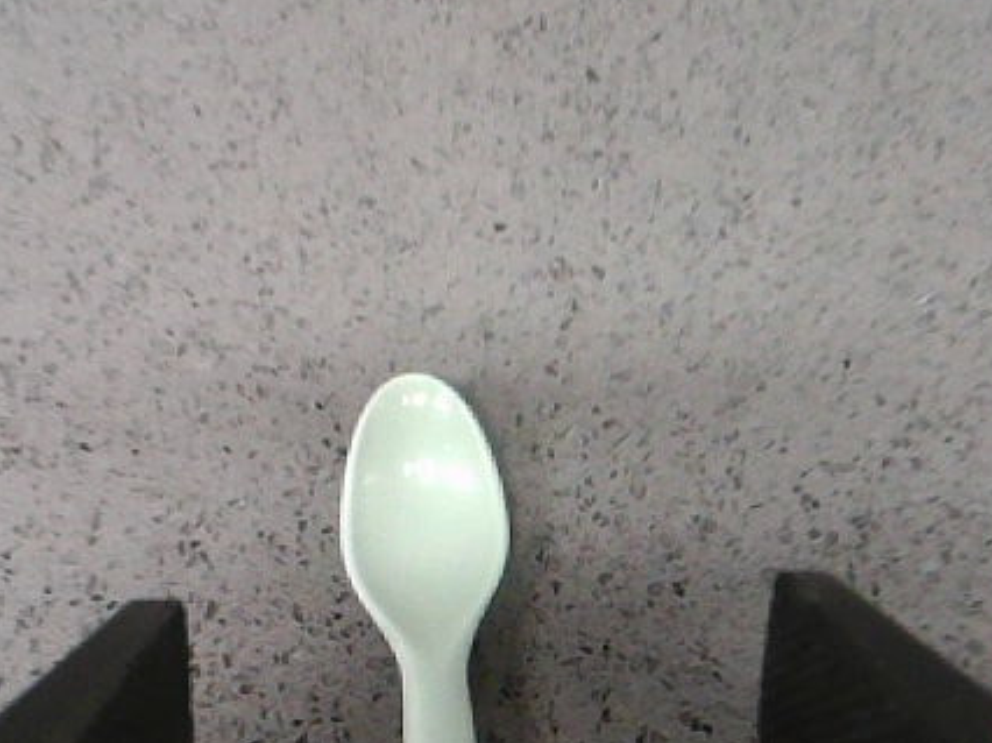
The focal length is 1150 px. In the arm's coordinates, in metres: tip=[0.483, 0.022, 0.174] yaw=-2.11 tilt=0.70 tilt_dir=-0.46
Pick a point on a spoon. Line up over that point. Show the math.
Spoon: pixel (422, 520)
Going straight down, the gripper lands at: (492, 705)
Error right in the picture: about -0.014 m
Error up in the picture: about 0.035 m
Picture right, in the arm's axes = (cos(yaw), sin(yaw)) = (cos(-2.11), sin(-2.11)) = (-0.513, -0.858)
Picture up, in the arm's axes = (-sin(yaw), cos(yaw)) = (0.858, -0.513)
Move = error right * picture right + error up * picture up = -0.014 * (-0.513, -0.858) + 0.035 * (0.858, -0.513) = (0.037, -0.006) m
Target = tip + move = (0.483, 0.022) + (0.037, -0.006) = (0.520, 0.016) m
Length of the move = sqrt(0.037^2 + (-0.006)^2) = 0.037 m
Lined up before the move (within 0.02 m)? 0.037 >= 0.02, so no
